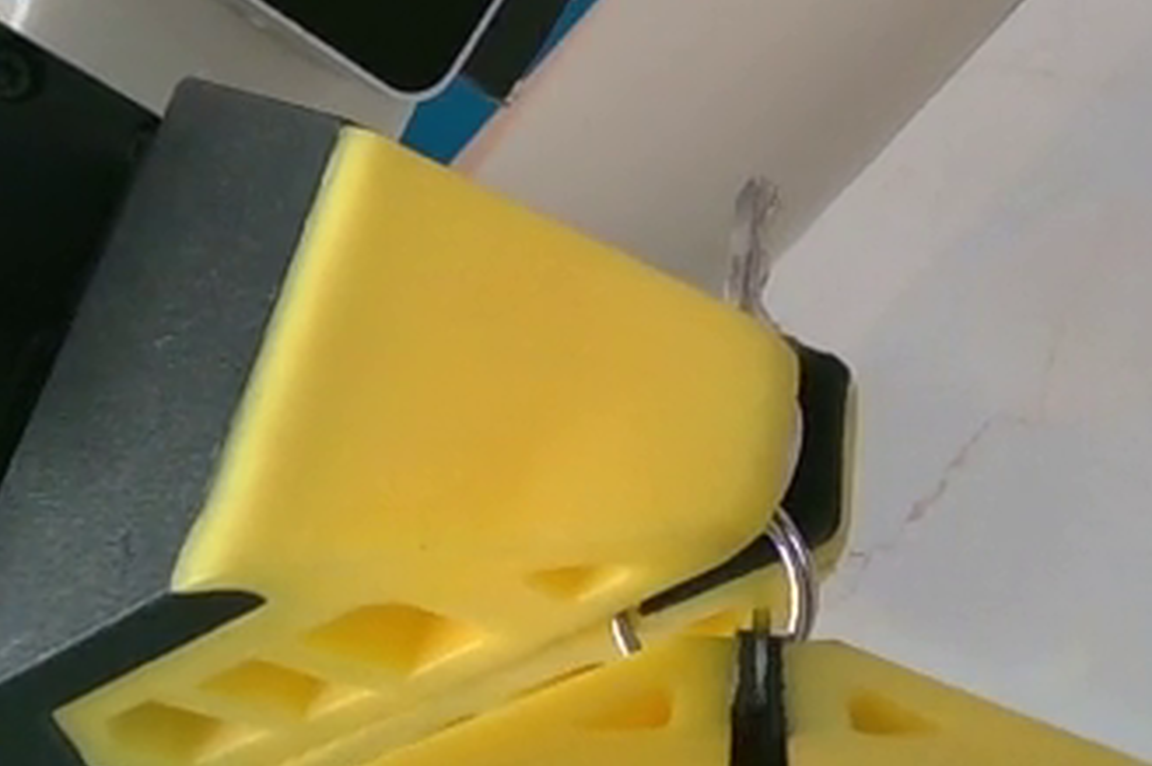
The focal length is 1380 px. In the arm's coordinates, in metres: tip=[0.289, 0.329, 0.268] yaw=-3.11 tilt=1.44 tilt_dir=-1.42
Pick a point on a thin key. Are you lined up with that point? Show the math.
Thin key: pixel (758, 676)
Going straight down, the gripper lands at: (765, 704)
Gap right in the picture: about 0.008 m
Gap up in the picture: about -0.005 m (measured in the arm's xy plane; from this camera angle, the point appears above the landing spot)
Picture right, in the arm's axes = (cos(yaw), sin(yaw)) = (cos(-3.11), sin(-3.11)) = (-1.000, -0.032)
Picture up, in the arm's axes = (-sin(yaw), cos(yaw)) = (0.032, -1.000)
Move = gap right * picture right + gap up * picture up = 0.008 * (-1.000, -0.032) + (-0.005) * (0.032, -1.000) = (-0.008, 0.005) m
New position = tip + move = (0.289, 0.329) + (-0.008, 0.005) = (0.281, 0.334) m
Length of the move = sqrt((-0.008)^2 + 0.005^2) = 0.009 m
Lined up (within 0.02 m)? 0.009 < 0.02, so yes
